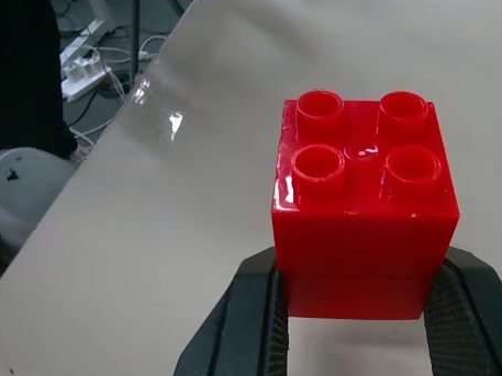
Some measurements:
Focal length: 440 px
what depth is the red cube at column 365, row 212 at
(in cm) 7.2 centimeters
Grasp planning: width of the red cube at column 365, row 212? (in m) 0.031 meters
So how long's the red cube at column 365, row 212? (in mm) 45 millimeters
